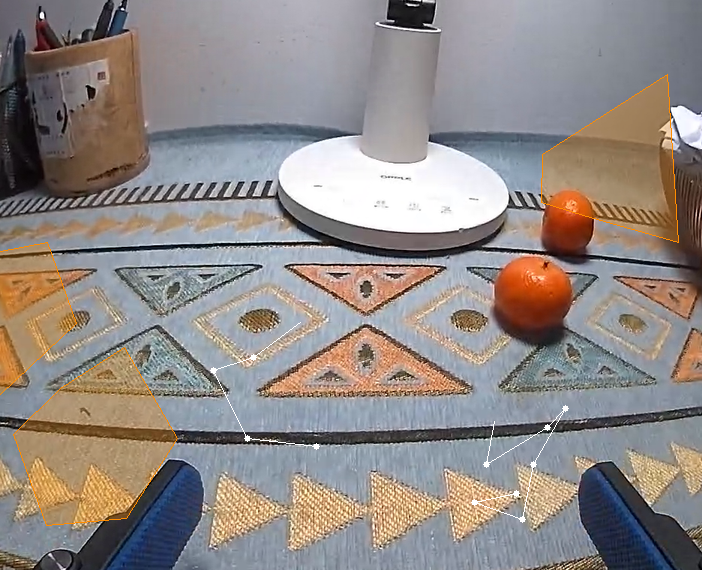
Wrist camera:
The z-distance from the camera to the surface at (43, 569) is 2.3 in.
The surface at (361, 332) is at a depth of 8.1 in.
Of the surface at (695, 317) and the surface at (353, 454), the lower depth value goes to the surface at (353, 454).
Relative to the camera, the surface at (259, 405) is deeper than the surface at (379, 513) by 1.3 in.
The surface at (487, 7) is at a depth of 12.6 in.
